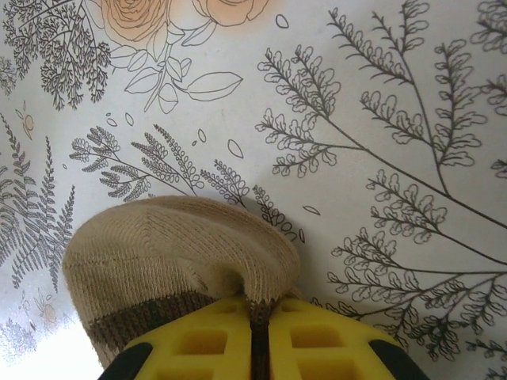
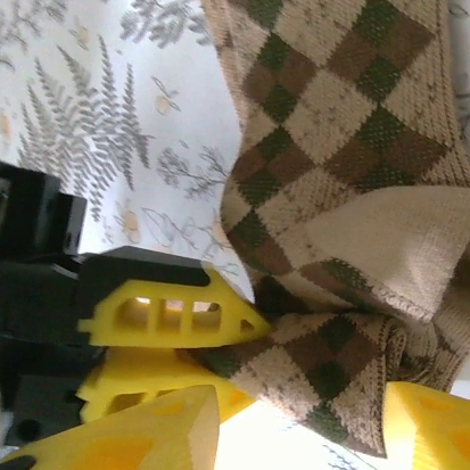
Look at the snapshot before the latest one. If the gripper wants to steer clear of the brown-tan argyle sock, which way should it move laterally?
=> right
